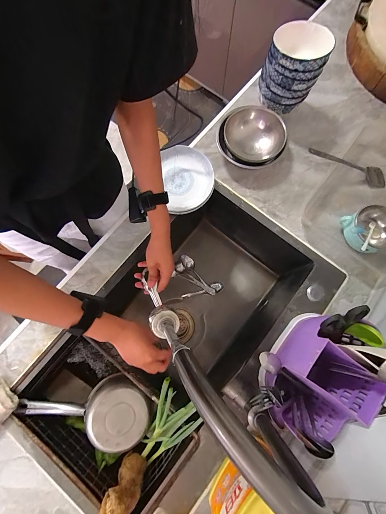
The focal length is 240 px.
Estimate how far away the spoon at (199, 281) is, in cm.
79.2
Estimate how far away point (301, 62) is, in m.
0.55
